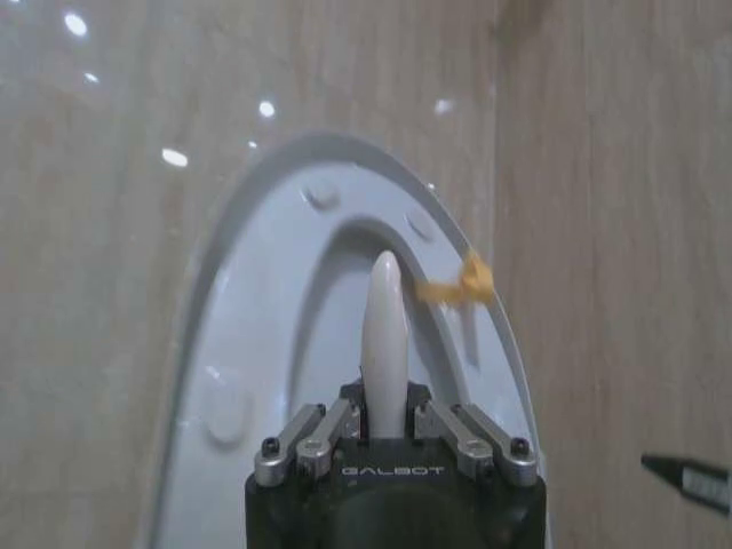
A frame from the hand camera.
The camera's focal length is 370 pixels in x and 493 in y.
What's the depth to point 456,148 (metres)? Digits only.
0.931
How far away from the viewer does point 611,492 sit (metres)? Digits only.
0.643
Work out which of point 157,372 and point 203,321 is closer to the camera.
point 203,321
What depth would a depth sensor at the camera report for point 387,345 (metres)? Digits only.
0.173
I'd like the distance from the camera to point 539,58. Answer in metres. Digits only.
0.996
Q: distance between point 387,345 and point 629,141 (metres)? Digits only.
0.774
If I'm looking through this camera, how far away is point 629,141 (metres)? Digits only.
0.717
